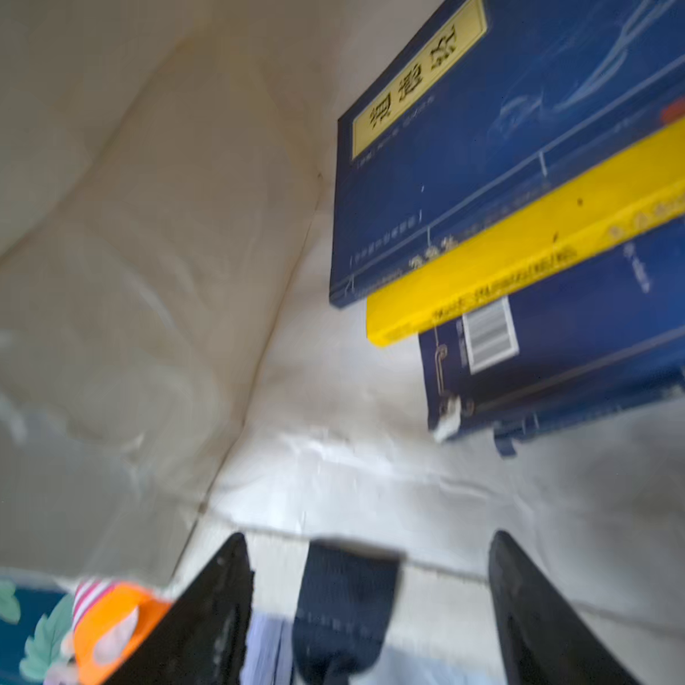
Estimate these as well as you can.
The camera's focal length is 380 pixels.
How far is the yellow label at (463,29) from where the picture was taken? Roughly 184 mm.
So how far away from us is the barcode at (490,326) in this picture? Roughly 165 mm.
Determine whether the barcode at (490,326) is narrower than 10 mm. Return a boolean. False
